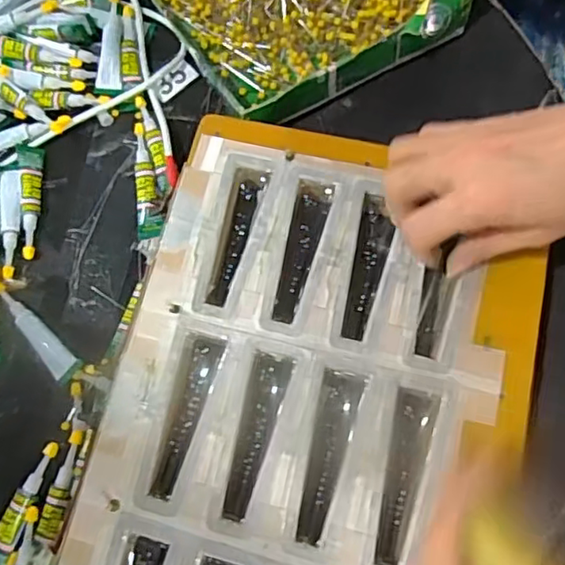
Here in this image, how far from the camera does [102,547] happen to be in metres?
0.333

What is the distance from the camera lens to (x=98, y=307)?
1.328ft

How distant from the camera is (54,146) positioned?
0.437 m

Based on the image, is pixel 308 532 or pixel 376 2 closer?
pixel 308 532

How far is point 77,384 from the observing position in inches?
15.38

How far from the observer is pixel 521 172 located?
0.978 ft

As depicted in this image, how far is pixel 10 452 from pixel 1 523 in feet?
0.136

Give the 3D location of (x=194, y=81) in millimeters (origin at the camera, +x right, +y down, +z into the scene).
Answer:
(-66, -150, 448)

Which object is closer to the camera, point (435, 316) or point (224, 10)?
point (435, 316)

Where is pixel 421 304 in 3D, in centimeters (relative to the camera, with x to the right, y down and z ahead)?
(8.1, 1.2, 36.4)

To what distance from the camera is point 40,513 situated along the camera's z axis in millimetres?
366

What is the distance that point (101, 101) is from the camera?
43.8 cm

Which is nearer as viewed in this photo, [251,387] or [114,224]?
[251,387]

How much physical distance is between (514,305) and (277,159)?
16.5 centimetres

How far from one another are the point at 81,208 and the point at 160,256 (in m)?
0.094

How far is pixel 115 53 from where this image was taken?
438mm

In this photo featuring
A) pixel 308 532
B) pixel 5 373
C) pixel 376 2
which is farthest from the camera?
pixel 376 2

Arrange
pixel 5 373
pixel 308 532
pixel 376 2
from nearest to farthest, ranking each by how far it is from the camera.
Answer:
pixel 308 532 < pixel 5 373 < pixel 376 2

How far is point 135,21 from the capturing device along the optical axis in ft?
1.477

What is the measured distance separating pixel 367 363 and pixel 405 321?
0.111 feet

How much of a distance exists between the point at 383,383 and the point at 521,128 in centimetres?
15.3

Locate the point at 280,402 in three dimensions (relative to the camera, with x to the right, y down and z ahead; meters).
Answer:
(-0.001, 0.068, 0.352)

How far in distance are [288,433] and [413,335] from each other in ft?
0.295
